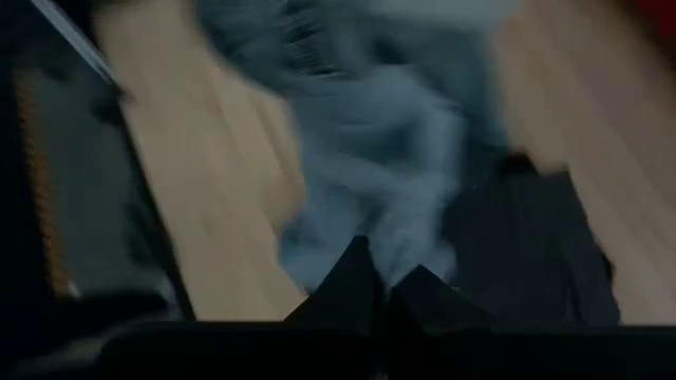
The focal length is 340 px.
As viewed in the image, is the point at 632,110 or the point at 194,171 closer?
the point at 632,110

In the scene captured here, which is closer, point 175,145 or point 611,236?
point 611,236

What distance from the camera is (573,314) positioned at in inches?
12.28

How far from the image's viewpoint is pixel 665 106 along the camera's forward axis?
0.397 metres

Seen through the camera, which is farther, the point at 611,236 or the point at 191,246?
the point at 191,246

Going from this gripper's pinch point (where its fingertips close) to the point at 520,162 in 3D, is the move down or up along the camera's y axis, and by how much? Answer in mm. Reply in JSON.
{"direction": "up", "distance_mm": 52}

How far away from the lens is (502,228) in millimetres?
352

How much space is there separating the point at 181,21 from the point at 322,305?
24.48 inches

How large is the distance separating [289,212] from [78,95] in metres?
0.419

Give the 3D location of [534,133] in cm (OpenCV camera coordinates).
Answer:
(24.6, -7.3, 42.0)

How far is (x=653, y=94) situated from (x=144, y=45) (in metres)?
0.721

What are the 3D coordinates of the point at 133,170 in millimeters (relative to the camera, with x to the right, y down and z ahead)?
(-314, -34, 520)

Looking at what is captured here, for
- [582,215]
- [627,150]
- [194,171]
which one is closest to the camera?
[582,215]

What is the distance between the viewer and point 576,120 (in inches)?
16.25

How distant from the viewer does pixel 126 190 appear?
510 millimetres

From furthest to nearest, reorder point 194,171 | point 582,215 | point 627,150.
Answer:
1. point 194,171
2. point 627,150
3. point 582,215

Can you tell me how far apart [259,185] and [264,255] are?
0.098 metres

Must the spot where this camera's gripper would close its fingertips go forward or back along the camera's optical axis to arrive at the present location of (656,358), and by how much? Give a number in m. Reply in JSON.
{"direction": "back", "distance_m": 0.075}

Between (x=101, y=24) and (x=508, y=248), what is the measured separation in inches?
28.08

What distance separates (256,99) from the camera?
500mm

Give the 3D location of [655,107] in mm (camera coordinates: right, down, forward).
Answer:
(376, -101, 399)

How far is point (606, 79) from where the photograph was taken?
0.413 meters

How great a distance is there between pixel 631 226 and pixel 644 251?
0.030 meters

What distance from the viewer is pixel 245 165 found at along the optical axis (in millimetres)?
487

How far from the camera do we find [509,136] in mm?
424

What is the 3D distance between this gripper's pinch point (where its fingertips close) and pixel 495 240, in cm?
29.1

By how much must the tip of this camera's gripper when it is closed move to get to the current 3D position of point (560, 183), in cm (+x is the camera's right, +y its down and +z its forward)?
(20.5, -2.7, 21.7)
